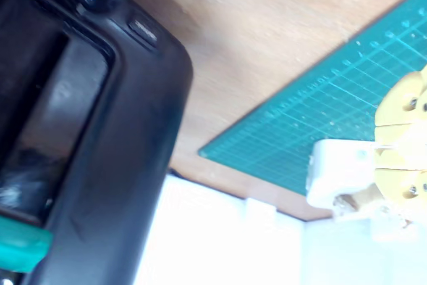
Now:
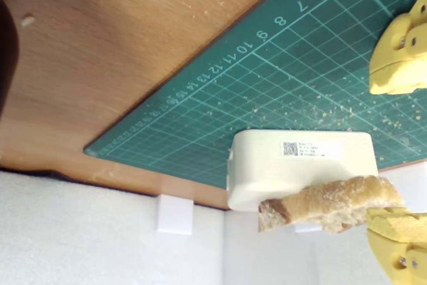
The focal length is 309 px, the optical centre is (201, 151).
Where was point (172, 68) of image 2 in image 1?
[272, 93]
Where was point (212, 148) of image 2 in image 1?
[296, 154]
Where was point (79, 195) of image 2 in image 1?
[187, 189]
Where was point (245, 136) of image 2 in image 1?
[324, 144]
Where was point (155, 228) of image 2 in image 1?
[243, 225]
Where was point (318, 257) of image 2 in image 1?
[393, 263]
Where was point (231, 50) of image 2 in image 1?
[313, 81]
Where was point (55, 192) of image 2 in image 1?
[171, 185]
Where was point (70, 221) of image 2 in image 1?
[180, 208]
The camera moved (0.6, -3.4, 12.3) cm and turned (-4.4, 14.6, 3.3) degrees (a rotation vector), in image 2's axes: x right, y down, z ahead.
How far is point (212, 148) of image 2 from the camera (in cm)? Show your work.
Same point in image 1: (296, 154)
Lens distortion: small
Corrected for the turn = (296, 154) rotated by (4.4, -14.6, -3.3) degrees = (214, 127)
Disparity in y = 127 - 148 = -21 px
Pixels from centre = 127 - 151 = -24 px
Depth = (focal length * move down - pixels from centre * move ahead) / disparity = (309 * (-3.4) - (-24) * 12.3) / (-21) = (-1050.6 - (-295.2)) / (-21) = -755.4 / (-21) = 36.0 cm
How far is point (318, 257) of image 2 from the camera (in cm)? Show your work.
Same point in image 1: (393, 263)
Lens distortion: small
Corrected for the turn = (393, 263) rotated by (4.4, -14.6, -3.3) degrees = (299, 218)
Disparity in y = 218 - 257 = -39 px
Pixels from centre = 218 - 151 = 67 px
Depth = (focal length * move down - pixels from centre * move ahead) / disparity = (309 * (-3.4) - 67 * 12.3) / (-39) = (-1050.6 - 824.1) / (-39) = -1874.7 / (-39) = 48.1 cm
